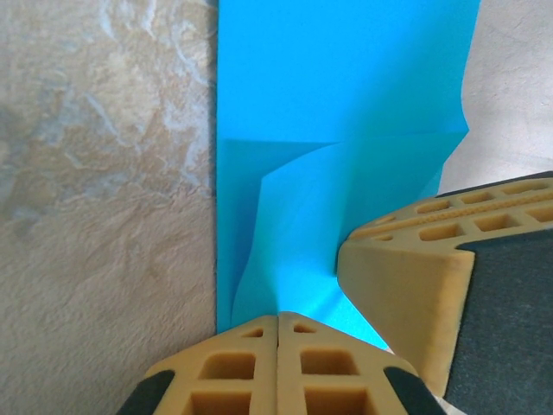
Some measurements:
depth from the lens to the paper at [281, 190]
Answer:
I'd say 8.0 centimeters.
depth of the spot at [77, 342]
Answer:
I'd say 6.1 centimeters.
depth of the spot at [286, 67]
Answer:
I'd say 7.0 centimeters.
